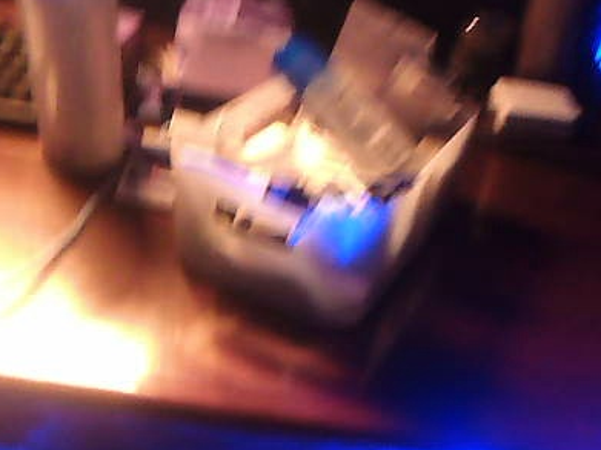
Can you tell how far the surface at (484, 380) is from the camera (mm)? Don't use digits.
Answer: four hundred twenty millimetres
What's the depth to the surface at (372, 215) (mm)? Don't use digits.
Answer: four hundred four millimetres
Give me the range from the camera to the surface at (222, 80). I need it in mm. Don't use digits.
Answer: six hundred fifty-three millimetres
